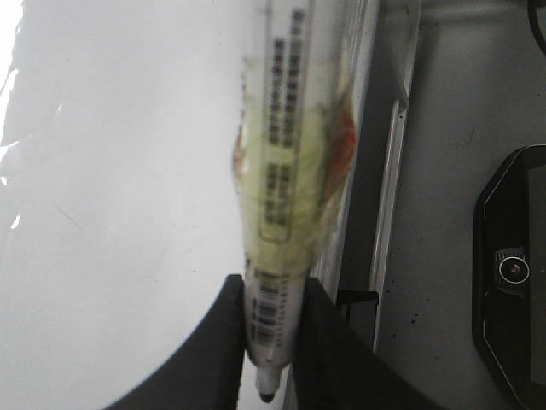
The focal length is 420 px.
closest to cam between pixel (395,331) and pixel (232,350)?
pixel (232,350)
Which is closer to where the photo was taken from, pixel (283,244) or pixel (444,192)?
pixel (283,244)
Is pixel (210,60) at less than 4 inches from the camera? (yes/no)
no
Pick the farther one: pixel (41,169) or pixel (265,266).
pixel (41,169)
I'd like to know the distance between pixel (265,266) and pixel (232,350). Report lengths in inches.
0.7
